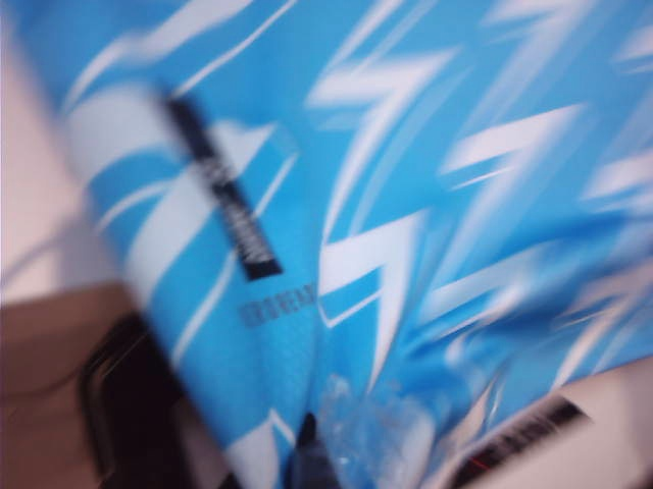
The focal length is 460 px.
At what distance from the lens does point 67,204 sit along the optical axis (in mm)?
183

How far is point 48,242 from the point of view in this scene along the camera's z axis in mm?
181

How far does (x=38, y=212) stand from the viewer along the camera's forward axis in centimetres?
17.9

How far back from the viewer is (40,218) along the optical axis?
180 millimetres

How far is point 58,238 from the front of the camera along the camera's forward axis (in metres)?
0.183

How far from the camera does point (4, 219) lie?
0.572 ft

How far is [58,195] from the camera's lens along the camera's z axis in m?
0.182

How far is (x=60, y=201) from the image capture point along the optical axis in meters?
0.182

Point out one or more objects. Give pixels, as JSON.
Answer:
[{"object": "black label", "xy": [230, 209]}, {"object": "cloth", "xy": [388, 234]}]
